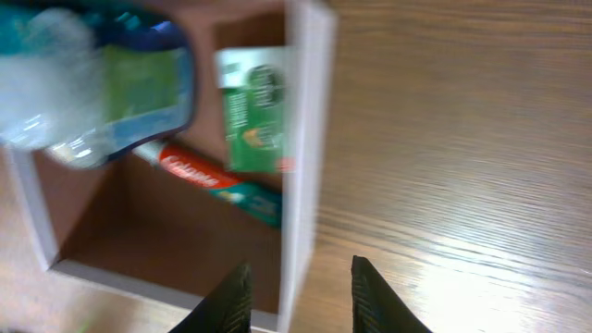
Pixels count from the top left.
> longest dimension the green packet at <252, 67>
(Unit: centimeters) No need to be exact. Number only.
9
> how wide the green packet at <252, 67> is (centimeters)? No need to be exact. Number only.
4
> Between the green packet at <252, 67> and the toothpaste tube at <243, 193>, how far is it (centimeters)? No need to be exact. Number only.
10
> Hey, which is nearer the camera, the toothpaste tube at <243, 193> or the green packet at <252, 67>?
green packet
